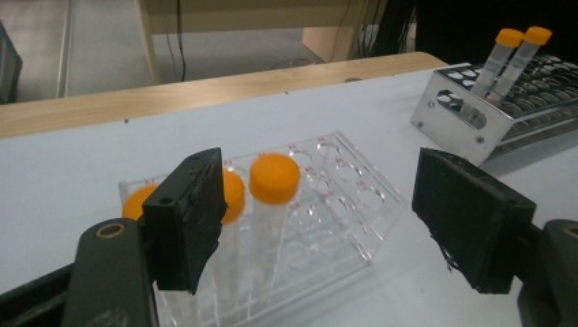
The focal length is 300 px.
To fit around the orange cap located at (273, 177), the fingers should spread 0.8 inches.
